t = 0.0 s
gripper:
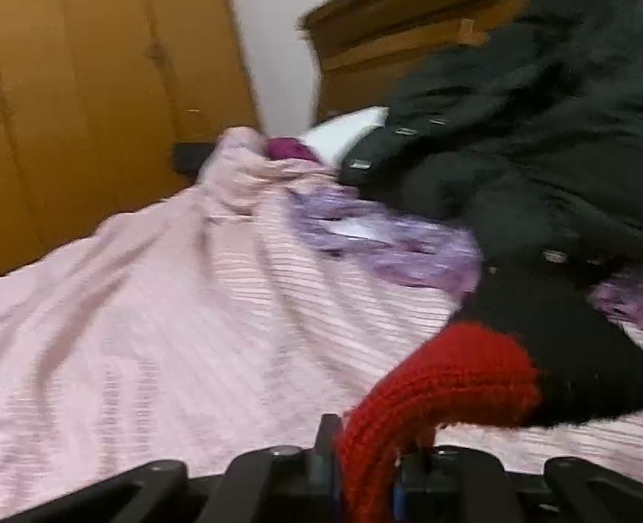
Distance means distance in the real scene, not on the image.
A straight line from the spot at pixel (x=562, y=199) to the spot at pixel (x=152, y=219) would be 103.8 cm long.
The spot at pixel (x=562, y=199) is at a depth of 39.7 cm.
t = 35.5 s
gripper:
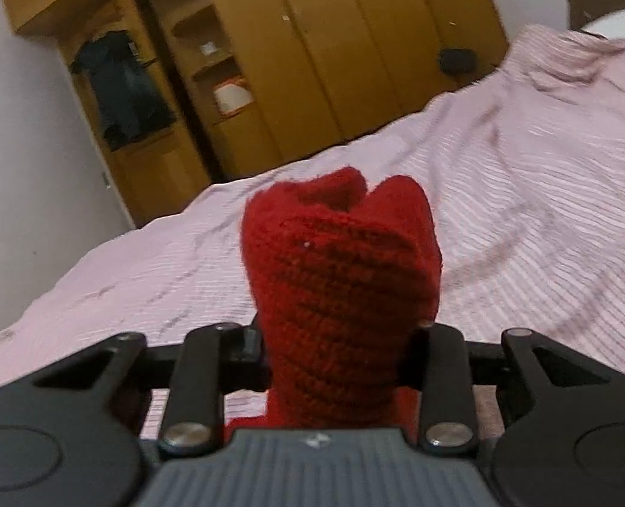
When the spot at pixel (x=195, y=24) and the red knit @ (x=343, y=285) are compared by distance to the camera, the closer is the red knit @ (x=343, y=285).
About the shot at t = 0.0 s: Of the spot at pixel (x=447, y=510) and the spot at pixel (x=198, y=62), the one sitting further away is the spot at pixel (x=198, y=62).
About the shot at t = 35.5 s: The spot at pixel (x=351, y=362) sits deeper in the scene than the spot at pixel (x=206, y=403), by 2.6 cm.
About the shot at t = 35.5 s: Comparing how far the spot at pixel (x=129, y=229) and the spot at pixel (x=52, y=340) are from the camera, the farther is the spot at pixel (x=129, y=229).
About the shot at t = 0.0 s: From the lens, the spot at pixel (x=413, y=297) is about 44.5 cm away.
